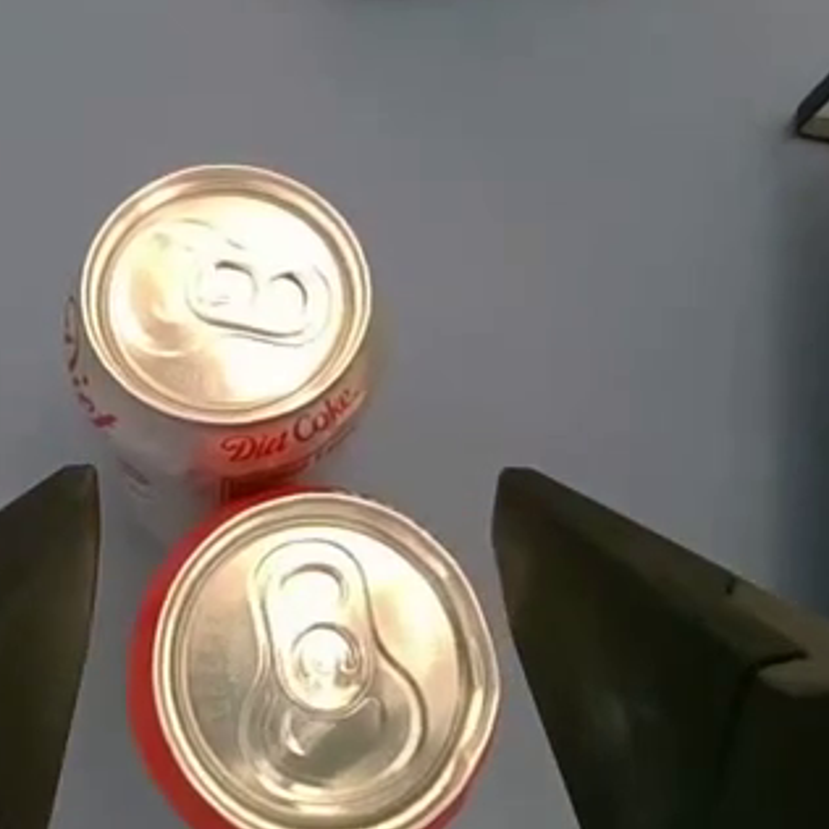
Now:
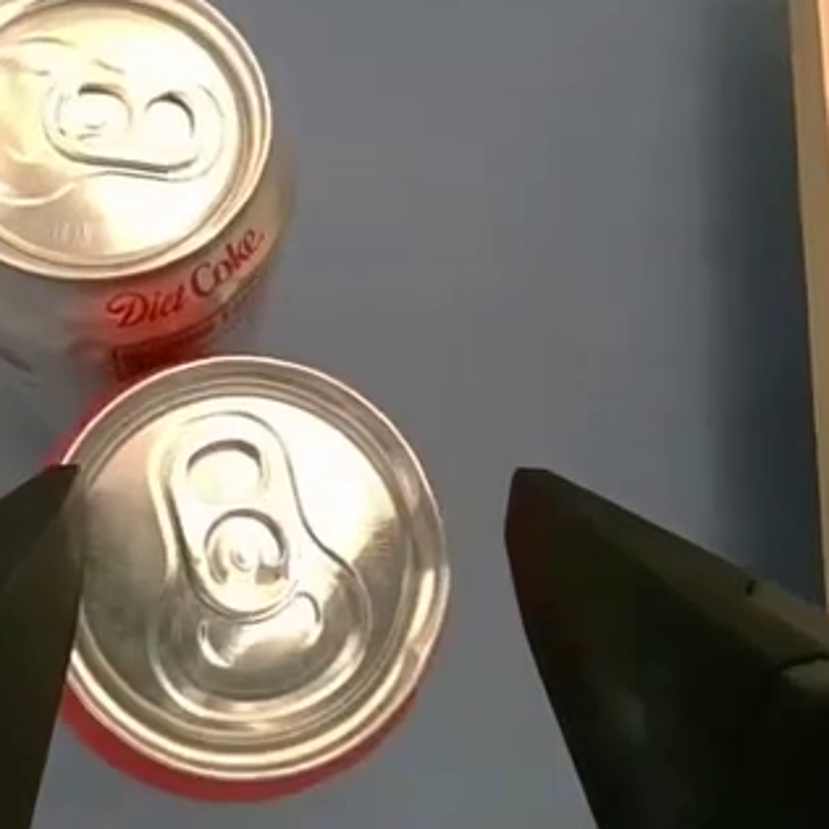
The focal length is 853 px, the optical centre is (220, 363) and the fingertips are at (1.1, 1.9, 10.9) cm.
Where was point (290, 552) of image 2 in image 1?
[362, 663]
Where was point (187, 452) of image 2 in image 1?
[281, 570]
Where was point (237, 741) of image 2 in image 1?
[310, 821]
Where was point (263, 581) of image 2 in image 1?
[339, 685]
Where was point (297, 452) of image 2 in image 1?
[374, 580]
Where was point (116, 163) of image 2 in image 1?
[240, 328]
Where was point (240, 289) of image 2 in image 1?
[333, 436]
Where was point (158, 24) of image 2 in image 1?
[284, 214]
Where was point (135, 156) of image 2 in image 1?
[256, 323]
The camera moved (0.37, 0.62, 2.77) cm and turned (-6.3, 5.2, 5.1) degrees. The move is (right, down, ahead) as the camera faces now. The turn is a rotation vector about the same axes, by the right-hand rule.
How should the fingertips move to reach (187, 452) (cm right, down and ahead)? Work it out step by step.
In image 1: (281, 570)
Lens distortion: small
With the camera's turn undone = (281, 570) rotated by (6.3, -5.2, -5.1) degrees = (217, 470)
Disparity in x = 217 − 187 = 30 px
Pixels from centre = 217 − 220 = -3 px
Depth = (focal length × move right − pixels from centre × move ahead) ÷ disparity = (853 × 0.37 − (-3) × 2.77) ÷ 30 = (315.61 − (-8.31)) ÷ 30 = 323.92 ÷ 30 = 10.8 cm
Right of the camera = (x − centre x) × depth ÷ focal length = (187 − 220) × 10.8 ÷ 853 = -0.4 cm
Down from the camera = (y − centre y) × depth ÷ focal length = (452 − 363) × 10.8 ÷ 853 = 1.1 cm
Offset = (right, down, depth) − fingertips = (-0.4, 1.1, 10.8) − (1.1, 1.9, 10.9) = (-1.5, -0.8, -0.1) cm
Between the fingers? yes
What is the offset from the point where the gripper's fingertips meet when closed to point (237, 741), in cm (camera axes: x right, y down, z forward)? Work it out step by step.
In image 1: (310, 821)
Lens distortion: small
With the camera's turn undone = (310, 821) rotated by (6.3, -5.2, -5.1) degrees = (264, 698)
Disparity in y = 698 − 741 = -43 px
Pixels from centre = 698 − 363 = 335 px
Depth = (focal length × move down − pixels from centre × move ahead) ÷ disparity = (853 × 0.62 − 335 × 2.77) ÷ (-43) = (528.86 − 927.95) ÷ (-43) = -399.09 ÷ (-43) = 9.3 cm
Right of the camera = (x − centre x) × depth ÷ focal length = (237 − 220) × 9.3 ÷ 853 = 0.2 cm
Down from the camera = (y − centre y) × depth ÷ focal length = (741 − 363) × 9.3 ÷ 853 = 4.1 cm
Offset = (right, down, depth) − fingertips = (0.2, 4.1, 9.3) − (1.1, 1.9, 10.9) = (-0.9, 2.2, -1.6) cm
Between the fingers? maybe
